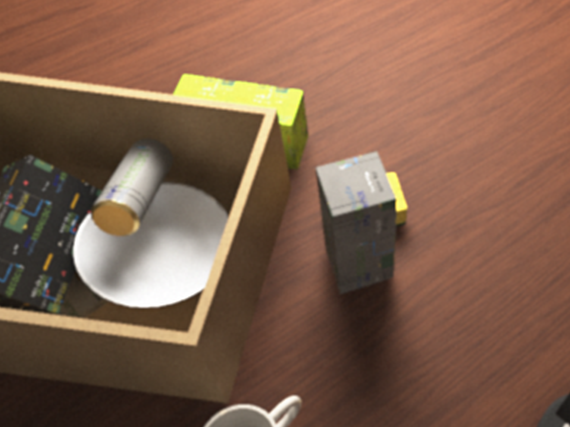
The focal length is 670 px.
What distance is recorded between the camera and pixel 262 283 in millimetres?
881

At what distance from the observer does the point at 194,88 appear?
94.9 cm

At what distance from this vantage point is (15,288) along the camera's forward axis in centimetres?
81.5

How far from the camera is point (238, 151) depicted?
89.8 centimetres

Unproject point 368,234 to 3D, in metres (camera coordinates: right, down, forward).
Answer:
(0.095, 0.023, 0.759)

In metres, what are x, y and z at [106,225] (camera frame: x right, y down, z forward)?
(-0.194, 0.011, 0.822)

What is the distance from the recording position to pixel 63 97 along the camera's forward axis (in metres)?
0.889

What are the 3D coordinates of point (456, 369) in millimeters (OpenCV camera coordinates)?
(205, 187, 792)

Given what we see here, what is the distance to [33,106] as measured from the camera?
921mm

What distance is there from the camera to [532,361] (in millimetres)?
782

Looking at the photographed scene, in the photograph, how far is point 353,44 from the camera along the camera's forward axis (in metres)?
1.109

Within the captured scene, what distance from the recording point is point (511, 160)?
94.4 centimetres
